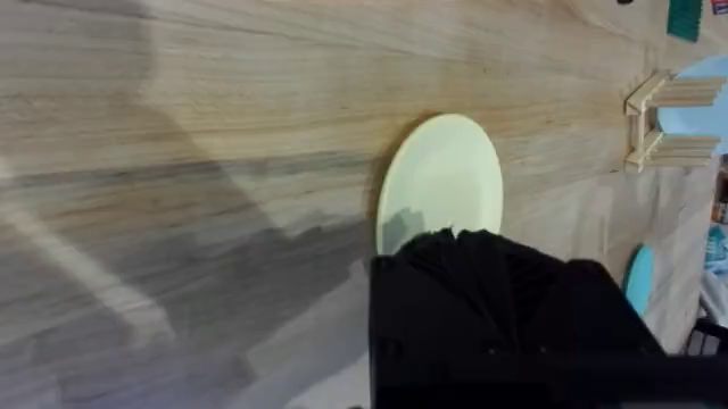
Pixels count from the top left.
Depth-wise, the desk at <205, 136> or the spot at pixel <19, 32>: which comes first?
The spot at pixel <19, 32>
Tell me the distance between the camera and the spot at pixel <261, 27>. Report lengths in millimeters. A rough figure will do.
153 millimetres
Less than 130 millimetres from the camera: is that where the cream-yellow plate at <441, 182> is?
No
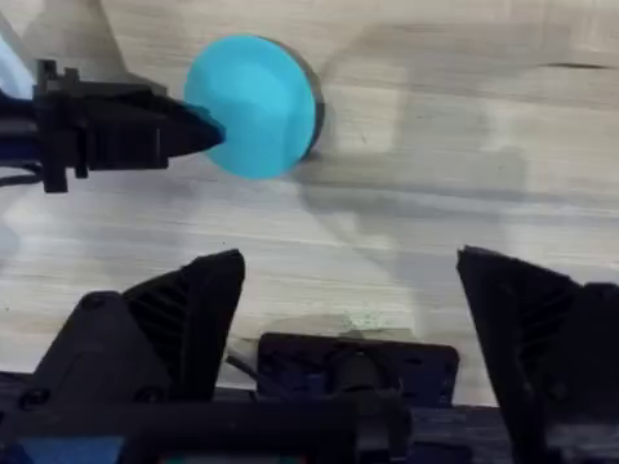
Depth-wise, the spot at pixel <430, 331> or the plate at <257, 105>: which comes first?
The plate at <257, 105>
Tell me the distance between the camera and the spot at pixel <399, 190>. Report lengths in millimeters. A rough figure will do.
419 millimetres
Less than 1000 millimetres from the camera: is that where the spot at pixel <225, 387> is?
Yes
